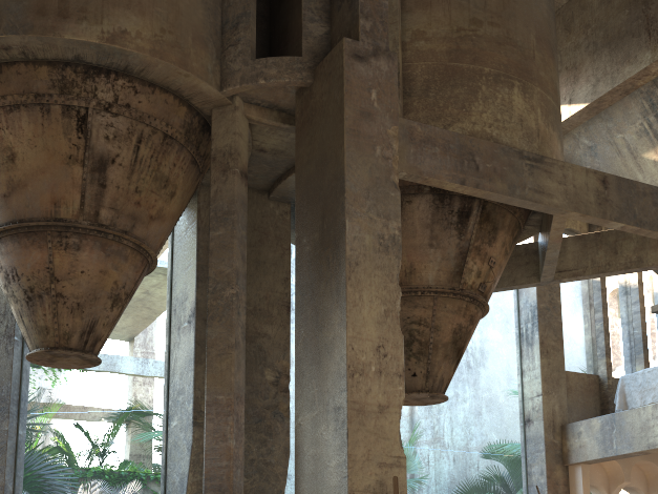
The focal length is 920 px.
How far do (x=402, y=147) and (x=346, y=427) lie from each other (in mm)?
3734

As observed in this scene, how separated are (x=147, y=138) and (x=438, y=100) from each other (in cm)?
358

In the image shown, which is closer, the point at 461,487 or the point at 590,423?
the point at 590,423

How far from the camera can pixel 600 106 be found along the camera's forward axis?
16740mm

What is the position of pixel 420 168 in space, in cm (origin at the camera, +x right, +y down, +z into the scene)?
(102, -86, 1071)

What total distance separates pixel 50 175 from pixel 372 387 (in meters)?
4.07

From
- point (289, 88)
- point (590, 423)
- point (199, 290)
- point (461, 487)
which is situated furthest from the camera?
point (461, 487)

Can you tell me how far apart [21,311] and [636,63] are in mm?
10776

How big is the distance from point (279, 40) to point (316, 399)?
608 centimetres

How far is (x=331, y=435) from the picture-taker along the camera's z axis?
842 cm

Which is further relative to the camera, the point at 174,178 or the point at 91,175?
the point at 174,178

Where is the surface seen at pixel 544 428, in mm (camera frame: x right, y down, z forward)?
(3774, 3149, 15964)

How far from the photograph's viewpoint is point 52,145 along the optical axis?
972 cm

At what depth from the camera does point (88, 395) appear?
25842mm

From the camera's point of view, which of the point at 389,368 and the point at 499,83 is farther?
the point at 499,83

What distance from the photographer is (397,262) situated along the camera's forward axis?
904cm

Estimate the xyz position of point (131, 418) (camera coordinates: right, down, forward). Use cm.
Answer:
(-1133, 975, 5186)

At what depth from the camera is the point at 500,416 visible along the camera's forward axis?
60.5 meters

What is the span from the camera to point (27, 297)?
9906 millimetres

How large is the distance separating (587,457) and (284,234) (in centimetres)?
678

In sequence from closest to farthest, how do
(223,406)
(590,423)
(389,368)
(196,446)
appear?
(389,368), (223,406), (196,446), (590,423)

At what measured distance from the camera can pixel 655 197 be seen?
12.5m

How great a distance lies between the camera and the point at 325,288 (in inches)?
356
